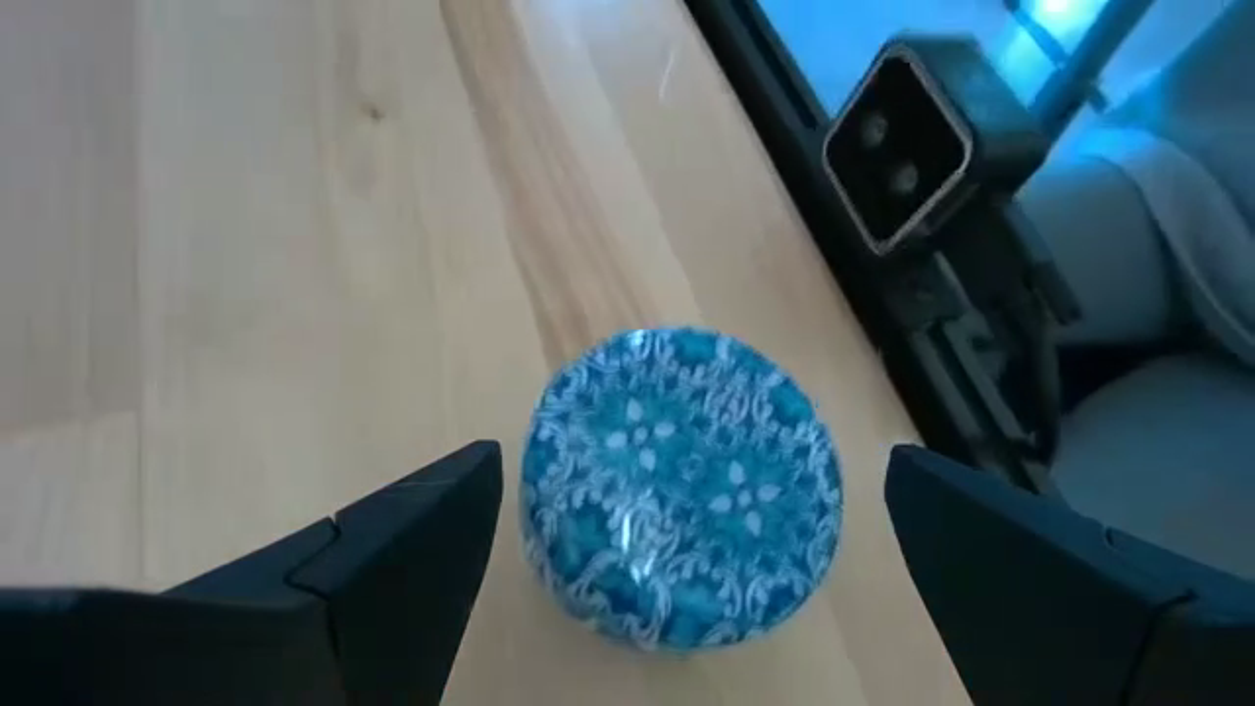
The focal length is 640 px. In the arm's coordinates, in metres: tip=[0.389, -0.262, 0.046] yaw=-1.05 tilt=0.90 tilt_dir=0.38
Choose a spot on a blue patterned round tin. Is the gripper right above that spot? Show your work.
Blue patterned round tin: at (683, 481)
Spot straight below the gripper: (688, 475)
Offset right in the image ≈ 0.000 m
Offset up in the image ≈ -0.001 m
Image right, in the arm's axes = (cos(yaw), sin(yaw)) = (cos(-1.05), sin(-1.05)) = (0.498, -0.867)
Image up, in the arm's axes = (-sin(yaw), cos(yaw)) = (0.867, 0.498)
Move = offset right × image right + offset up × image up = 0.000 × (0.498, -0.867) + (-0.001) × (0.867, 0.498) = (-0.001, 0.000) m
Goal = tip + move = (0.389, -0.262) + (-0.001, 0.000) = (0.388, -0.262) m
Distance to move = √((-0.001)² + 0.000²) = 0.001 m
Lined up (within 0.02 m)? 0.001 < 0.02, so yes
